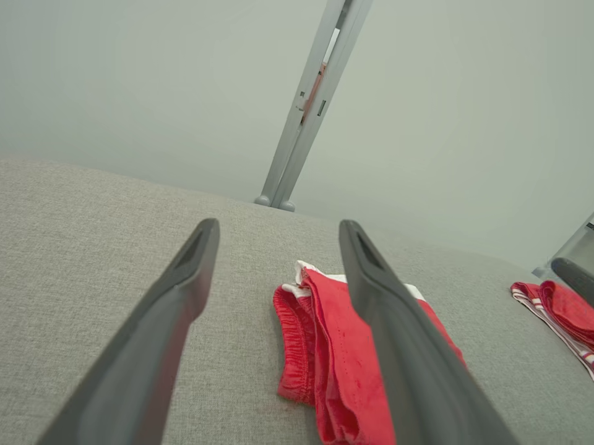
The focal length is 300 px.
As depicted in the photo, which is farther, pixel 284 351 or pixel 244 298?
pixel 244 298

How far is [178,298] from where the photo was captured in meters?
0.070

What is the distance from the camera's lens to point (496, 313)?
1.363 feet

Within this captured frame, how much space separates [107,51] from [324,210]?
23.64 inches

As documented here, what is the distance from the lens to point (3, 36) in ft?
1.562

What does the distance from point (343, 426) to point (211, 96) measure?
0.612 meters

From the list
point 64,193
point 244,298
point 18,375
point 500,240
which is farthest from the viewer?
point 500,240

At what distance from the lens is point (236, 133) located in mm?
658

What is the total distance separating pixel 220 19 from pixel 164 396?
25.24 inches

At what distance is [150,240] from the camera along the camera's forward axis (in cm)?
28.4

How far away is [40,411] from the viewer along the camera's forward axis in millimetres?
149

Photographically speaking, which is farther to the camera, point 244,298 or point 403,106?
point 403,106

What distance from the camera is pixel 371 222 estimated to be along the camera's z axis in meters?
0.860

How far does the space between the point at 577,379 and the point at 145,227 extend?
0.520 m

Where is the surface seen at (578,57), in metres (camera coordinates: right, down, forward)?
(0.655, -0.383, 0.701)

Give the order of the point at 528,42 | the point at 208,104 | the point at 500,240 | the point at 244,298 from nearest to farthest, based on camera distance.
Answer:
1. the point at 244,298
2. the point at 208,104
3. the point at 528,42
4. the point at 500,240

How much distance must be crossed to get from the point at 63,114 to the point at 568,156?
4.145 ft

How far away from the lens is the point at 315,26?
57.1 centimetres

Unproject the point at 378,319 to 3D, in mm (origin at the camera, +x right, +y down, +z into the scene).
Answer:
(20, 24, 76)

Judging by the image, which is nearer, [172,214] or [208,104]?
[172,214]

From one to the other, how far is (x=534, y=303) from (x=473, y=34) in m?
0.542

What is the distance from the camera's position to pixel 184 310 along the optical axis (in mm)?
71

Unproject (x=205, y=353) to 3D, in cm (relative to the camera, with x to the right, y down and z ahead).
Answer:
(-6.5, 9.4, 21.3)
